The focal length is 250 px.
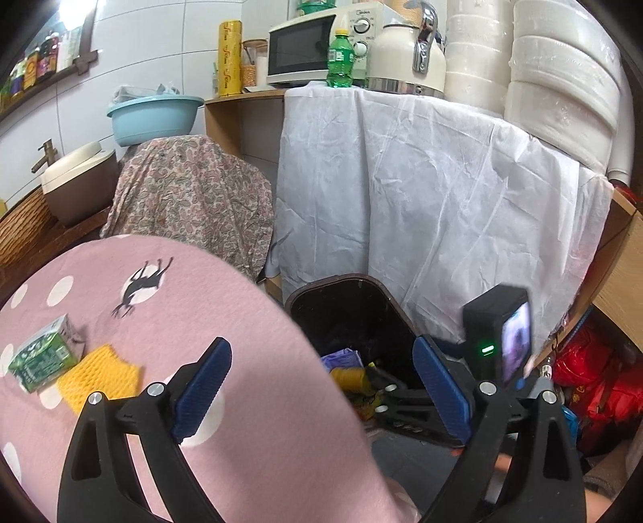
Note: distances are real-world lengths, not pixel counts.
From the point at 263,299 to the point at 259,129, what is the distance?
3.216ft

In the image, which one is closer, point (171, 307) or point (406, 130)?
point (171, 307)

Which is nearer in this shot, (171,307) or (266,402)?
(266,402)

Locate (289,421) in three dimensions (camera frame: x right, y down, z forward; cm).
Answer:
(-2.5, 11.3, 15.9)

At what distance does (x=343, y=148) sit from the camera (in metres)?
0.471

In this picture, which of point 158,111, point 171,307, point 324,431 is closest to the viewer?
point 324,431

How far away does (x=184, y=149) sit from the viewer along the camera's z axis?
554mm

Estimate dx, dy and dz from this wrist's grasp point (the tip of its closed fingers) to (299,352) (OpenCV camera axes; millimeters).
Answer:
(-19, 37, 77)

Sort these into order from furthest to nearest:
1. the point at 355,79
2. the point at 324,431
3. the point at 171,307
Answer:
1. the point at 355,79
2. the point at 171,307
3. the point at 324,431

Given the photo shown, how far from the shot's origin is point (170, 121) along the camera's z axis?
525 millimetres

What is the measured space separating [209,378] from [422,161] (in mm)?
419

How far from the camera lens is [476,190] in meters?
0.317

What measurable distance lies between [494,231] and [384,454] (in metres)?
0.764

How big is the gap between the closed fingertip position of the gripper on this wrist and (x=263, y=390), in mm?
91

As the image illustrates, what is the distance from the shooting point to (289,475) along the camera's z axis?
0.413 feet

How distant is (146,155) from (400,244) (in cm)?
66.7

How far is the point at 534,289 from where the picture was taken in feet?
0.914

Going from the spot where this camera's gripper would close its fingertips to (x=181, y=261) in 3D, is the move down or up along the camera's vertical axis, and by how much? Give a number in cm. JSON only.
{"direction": "up", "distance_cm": 4.6}

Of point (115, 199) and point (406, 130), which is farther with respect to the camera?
point (115, 199)

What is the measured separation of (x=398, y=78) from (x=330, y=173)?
0.257 metres

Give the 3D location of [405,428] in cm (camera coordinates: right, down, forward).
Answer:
(6.7, 12.6, 16.0)

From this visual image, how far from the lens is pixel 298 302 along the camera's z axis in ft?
1.580

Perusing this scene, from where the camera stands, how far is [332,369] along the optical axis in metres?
0.613

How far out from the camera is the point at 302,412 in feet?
0.544

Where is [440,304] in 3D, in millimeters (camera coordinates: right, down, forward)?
(214, 62, 411)

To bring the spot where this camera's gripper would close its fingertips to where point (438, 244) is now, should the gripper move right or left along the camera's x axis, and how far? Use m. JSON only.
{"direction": "right", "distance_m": 0.197}

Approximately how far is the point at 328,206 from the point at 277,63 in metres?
0.566
